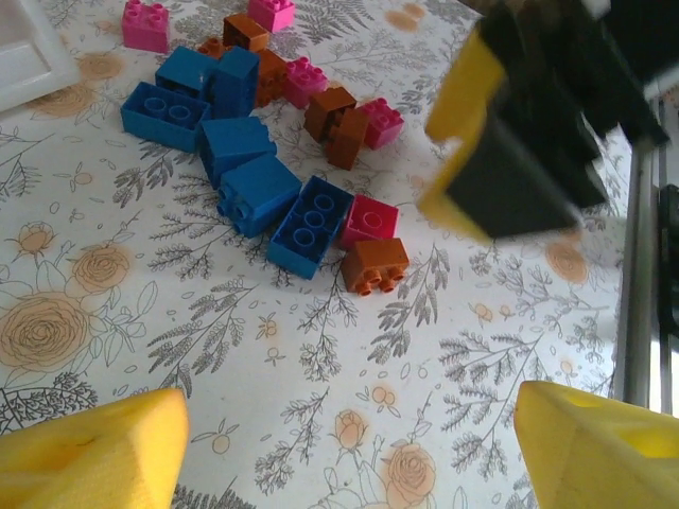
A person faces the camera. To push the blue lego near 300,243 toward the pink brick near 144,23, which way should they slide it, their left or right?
Right.
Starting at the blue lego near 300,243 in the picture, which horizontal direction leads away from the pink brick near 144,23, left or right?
Right.
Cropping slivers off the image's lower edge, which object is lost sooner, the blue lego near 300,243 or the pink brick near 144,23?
The blue lego.
